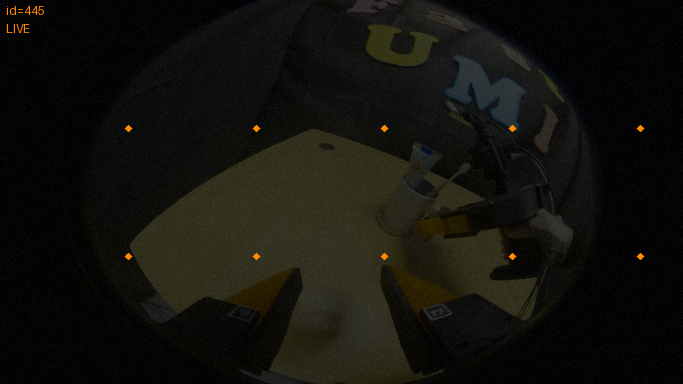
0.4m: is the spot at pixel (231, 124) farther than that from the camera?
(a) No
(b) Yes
(b)

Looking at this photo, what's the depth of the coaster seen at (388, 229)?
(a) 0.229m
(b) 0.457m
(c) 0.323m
(c)

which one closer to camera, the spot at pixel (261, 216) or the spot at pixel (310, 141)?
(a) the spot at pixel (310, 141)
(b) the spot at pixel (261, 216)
(b)

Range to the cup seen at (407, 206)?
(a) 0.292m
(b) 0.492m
(a)

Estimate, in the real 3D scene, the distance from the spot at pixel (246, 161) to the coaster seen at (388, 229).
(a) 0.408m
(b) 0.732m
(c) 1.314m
(a)

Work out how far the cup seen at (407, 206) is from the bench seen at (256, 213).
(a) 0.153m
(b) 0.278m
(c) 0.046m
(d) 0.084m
(b)

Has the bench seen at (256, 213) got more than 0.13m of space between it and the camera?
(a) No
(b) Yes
(b)

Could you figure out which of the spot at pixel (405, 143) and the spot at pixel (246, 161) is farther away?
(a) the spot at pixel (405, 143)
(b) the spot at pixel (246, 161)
(a)

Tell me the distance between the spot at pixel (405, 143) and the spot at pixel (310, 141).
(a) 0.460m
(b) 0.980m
(a)

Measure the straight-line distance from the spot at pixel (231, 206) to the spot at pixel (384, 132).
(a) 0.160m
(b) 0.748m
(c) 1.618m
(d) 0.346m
(b)

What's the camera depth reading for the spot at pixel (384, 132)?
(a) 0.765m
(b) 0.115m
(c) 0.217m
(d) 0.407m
(a)

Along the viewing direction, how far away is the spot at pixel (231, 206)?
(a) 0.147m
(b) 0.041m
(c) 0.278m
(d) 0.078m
(c)

